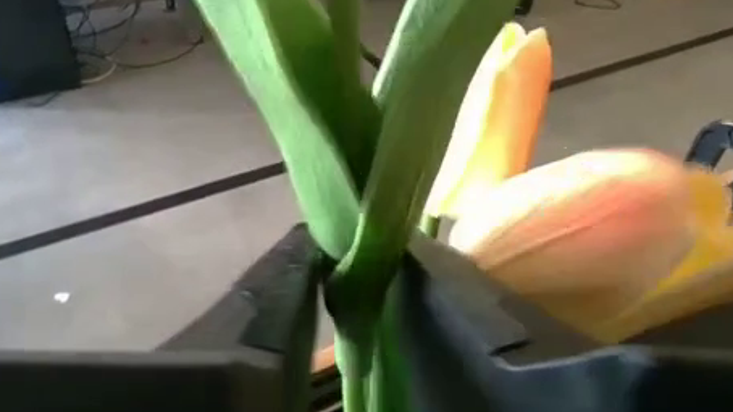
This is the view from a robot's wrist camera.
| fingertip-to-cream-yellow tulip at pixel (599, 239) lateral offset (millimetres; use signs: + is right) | +46 |
